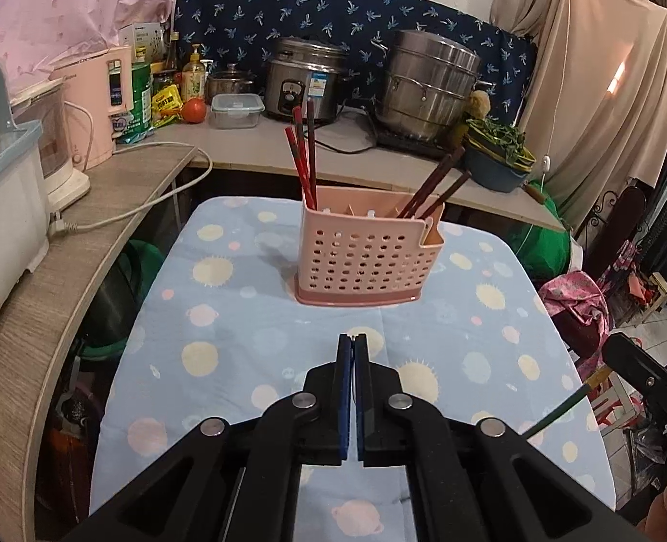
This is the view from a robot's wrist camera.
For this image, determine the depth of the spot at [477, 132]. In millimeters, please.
707 millimeters.

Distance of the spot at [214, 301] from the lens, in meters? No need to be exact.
0.38 meters.

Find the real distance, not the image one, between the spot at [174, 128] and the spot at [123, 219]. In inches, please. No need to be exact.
19 inches.

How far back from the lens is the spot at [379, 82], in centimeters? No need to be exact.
99 centimeters.

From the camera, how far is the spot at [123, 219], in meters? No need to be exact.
0.36 meters.

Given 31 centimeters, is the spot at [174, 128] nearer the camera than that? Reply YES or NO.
NO.

